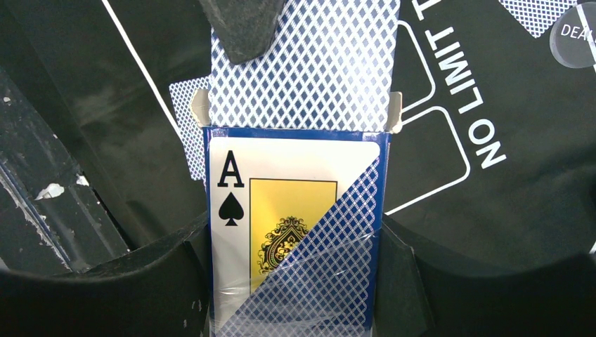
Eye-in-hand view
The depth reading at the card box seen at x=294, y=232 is 111 mm.
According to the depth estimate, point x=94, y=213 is 292 mm from the camera.
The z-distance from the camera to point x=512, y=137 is 265 mm.
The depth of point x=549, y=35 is 250 mm.
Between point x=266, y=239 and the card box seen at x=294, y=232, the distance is 11 mm.
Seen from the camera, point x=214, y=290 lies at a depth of 116 mm.
